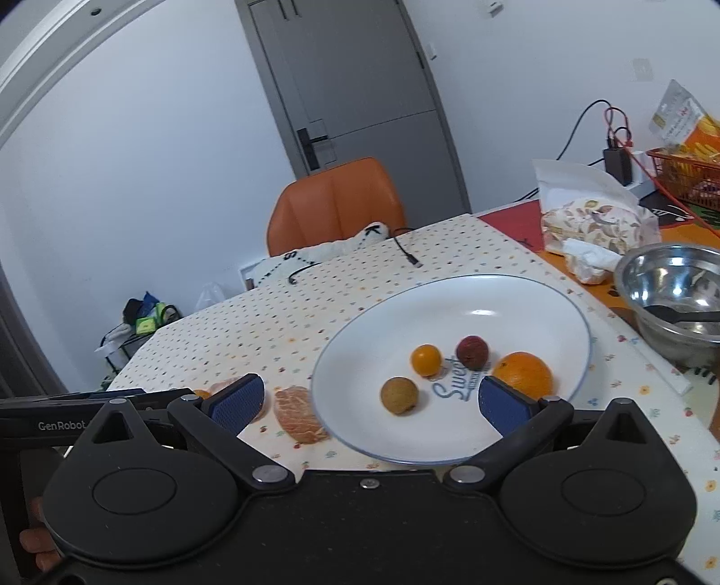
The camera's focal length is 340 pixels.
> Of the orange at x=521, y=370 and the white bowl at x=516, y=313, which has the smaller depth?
The orange.
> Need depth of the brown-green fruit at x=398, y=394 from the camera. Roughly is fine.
Around 9 in.
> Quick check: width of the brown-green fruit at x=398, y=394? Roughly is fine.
My estimate is 1 in.
